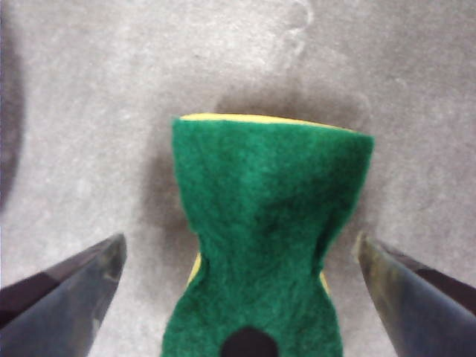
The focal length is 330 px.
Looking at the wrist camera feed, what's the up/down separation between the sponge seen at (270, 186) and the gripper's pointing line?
3.3 centimeters up
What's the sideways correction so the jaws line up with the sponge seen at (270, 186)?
0.8 centimeters right
